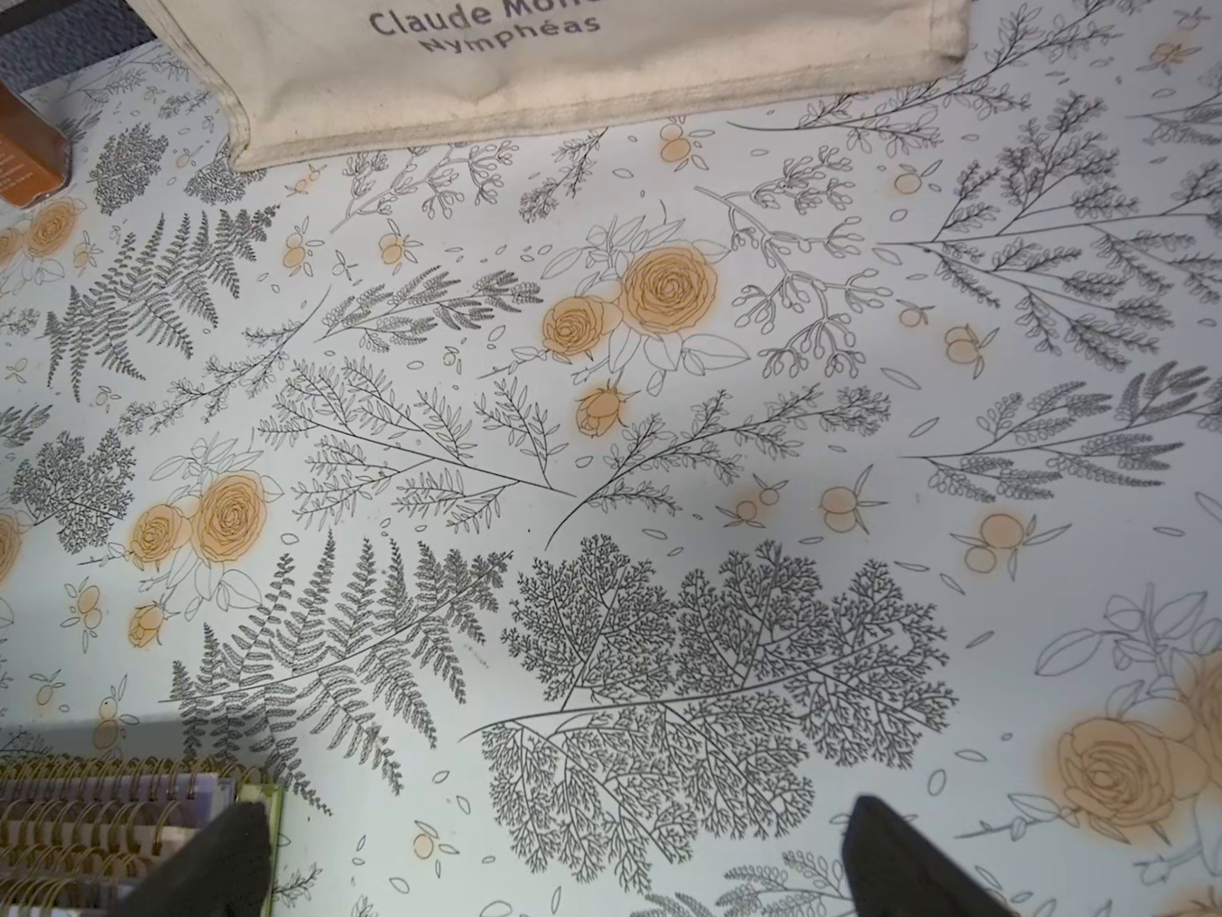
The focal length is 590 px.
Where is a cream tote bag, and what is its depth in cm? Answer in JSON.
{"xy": [338, 58], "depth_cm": 27.7}
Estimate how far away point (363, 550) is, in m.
0.24
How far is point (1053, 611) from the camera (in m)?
0.17
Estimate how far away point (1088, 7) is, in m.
0.23
